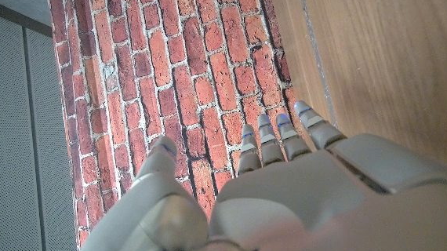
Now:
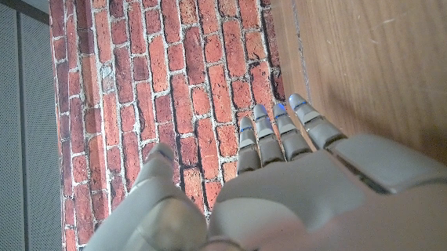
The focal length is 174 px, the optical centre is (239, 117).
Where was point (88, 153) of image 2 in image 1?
[96, 153]
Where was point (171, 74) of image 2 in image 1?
[173, 66]
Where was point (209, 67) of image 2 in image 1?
[211, 55]
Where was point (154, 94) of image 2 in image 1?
[157, 88]
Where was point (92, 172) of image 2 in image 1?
[101, 172]
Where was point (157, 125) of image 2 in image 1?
[162, 119]
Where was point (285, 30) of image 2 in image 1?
[286, 2]
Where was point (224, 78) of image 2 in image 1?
[226, 65]
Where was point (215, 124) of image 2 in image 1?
[220, 112]
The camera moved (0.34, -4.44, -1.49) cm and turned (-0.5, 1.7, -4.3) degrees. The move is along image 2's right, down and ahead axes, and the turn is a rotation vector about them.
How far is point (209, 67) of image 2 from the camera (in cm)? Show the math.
Match in image 1: (211, 55)
Lens distortion: small, but non-square pixels can throw off triangulation
Depth ≈ 58.8 cm
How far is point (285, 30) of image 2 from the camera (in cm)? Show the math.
Match in image 1: (286, 2)
Lens distortion: small, but non-square pixels can throw off triangulation
Depth ≈ 38.8 cm
